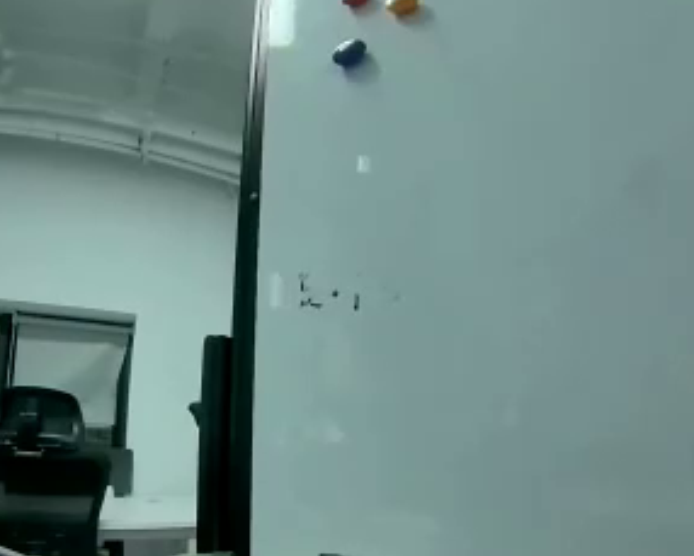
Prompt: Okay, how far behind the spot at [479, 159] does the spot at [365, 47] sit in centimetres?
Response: Just about 8.6cm.

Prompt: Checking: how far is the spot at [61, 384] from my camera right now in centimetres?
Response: I'd estimate 173.9cm.

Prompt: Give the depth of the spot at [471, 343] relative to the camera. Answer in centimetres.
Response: 20.0cm or so.

